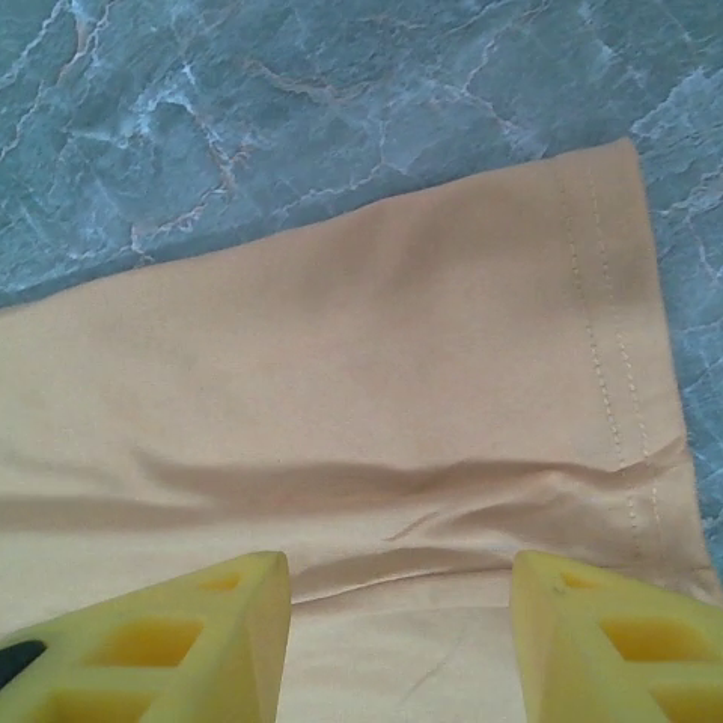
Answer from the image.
1. How far to the side of the end effector does the shirt at (362, 362) lie?
0.010m to the left.
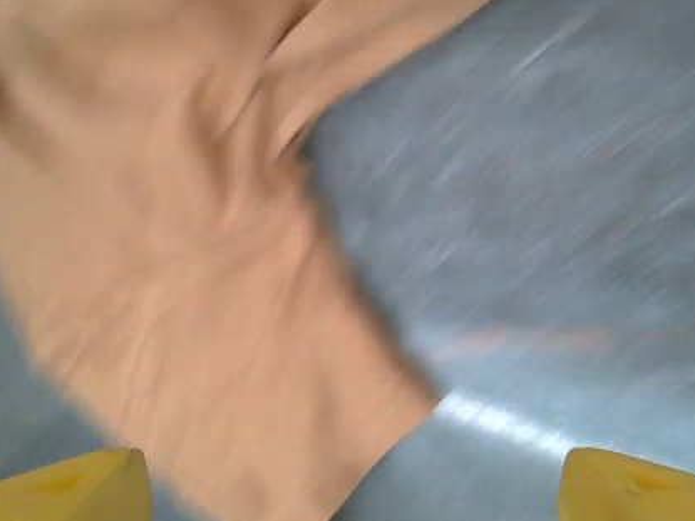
2. How far to the side of the end effector does the shirt at (143, 138) lie?
0.087m to the left.
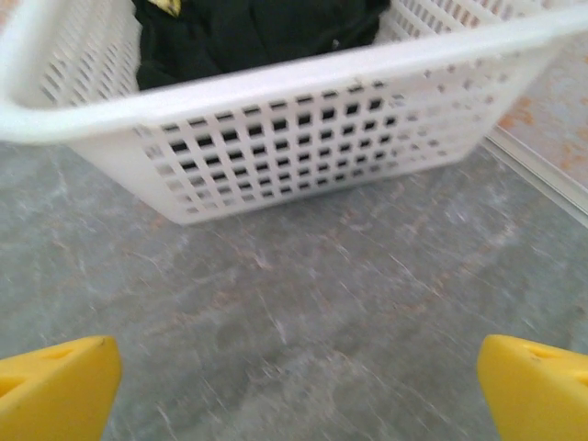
3. How far to the side of the end effector does the white basket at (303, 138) lie?
0.002m to the right.
